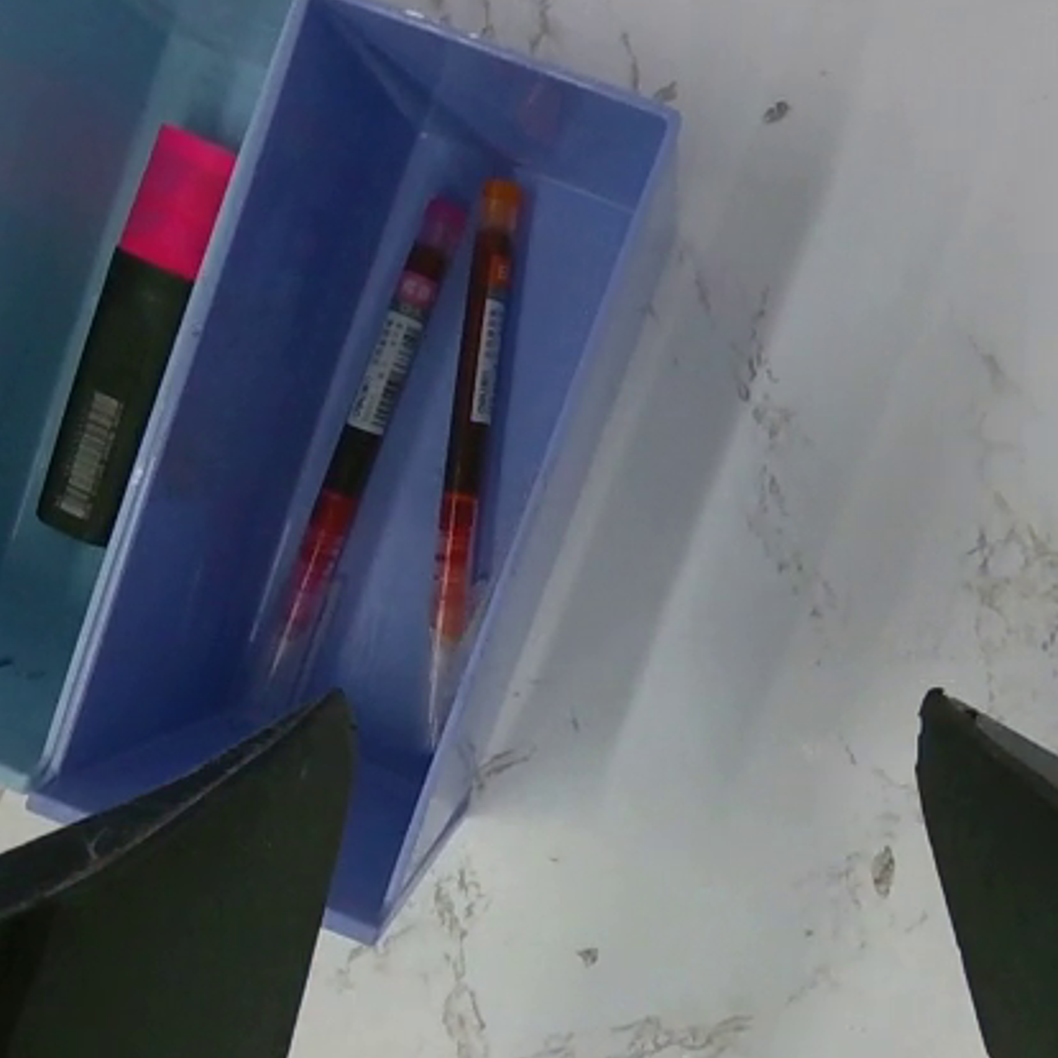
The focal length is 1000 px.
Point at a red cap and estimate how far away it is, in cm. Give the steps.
Location: (180, 190)
Endpoints: (155, 265), (201, 138)
Apparent size = √((201 - 155)² + (265 - 138)²) = 135 px
Physical size ≈ 3.3 cm
Distance = focal length × physical size / apparent size = 1000 × 3.3 / 135 = 24.4 cm
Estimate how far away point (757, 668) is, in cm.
25.6
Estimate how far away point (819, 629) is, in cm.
25.4
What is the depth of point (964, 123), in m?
0.24
